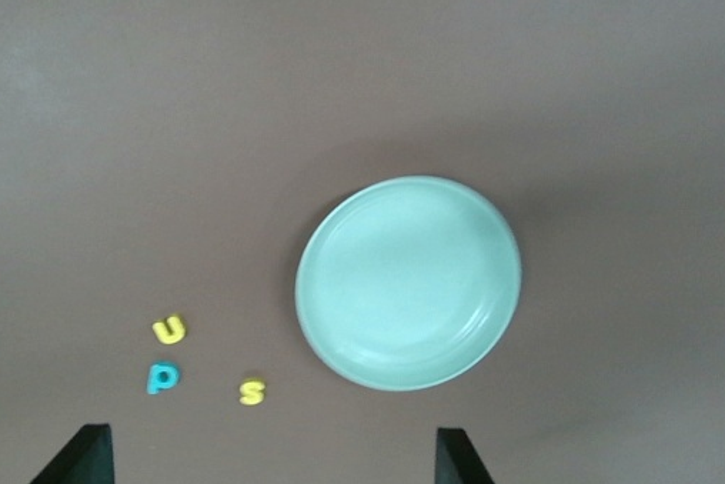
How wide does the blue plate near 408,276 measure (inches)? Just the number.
8
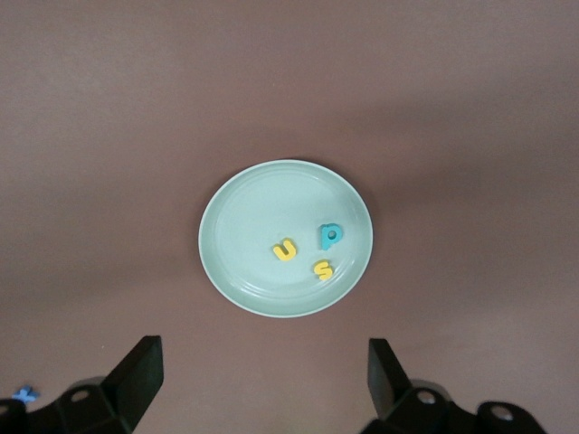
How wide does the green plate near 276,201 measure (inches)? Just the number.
8
